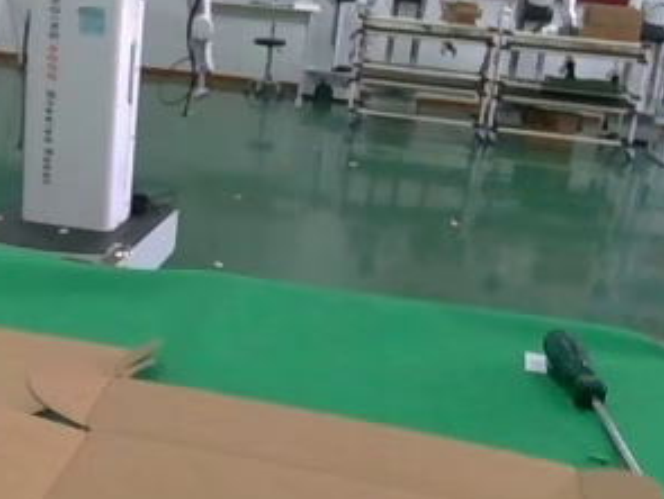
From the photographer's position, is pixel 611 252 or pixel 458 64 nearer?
pixel 611 252

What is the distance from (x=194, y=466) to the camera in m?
0.458

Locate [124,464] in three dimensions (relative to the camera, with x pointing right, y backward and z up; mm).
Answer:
(-107, -446, -111)

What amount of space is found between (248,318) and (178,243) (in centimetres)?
276.6

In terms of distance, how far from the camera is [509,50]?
6080mm

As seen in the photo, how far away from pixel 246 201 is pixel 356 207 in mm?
528

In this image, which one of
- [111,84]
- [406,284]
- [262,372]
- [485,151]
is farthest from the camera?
[485,151]

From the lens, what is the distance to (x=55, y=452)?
17.04 inches

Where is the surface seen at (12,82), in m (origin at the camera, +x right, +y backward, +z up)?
(-2.342, -6.240, 1.234)

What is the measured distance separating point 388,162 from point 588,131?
183.3cm

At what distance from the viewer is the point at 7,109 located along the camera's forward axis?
5.479 m

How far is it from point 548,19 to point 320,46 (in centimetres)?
157.9

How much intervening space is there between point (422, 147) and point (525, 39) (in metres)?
1.101

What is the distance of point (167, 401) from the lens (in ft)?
1.762

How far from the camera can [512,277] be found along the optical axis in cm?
356.0

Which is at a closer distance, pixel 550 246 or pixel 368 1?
pixel 550 246

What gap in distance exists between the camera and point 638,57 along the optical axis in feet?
19.533

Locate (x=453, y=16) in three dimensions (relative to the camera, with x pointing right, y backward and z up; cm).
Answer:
(82.6, -624.2, 161.7)

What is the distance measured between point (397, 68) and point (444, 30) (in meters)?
0.407

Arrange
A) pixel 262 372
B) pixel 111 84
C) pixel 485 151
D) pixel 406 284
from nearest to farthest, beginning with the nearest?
pixel 262 372, pixel 111 84, pixel 406 284, pixel 485 151

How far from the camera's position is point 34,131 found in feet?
8.169

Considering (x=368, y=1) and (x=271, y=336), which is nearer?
(x=271, y=336)

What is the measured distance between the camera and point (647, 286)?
3.662 metres
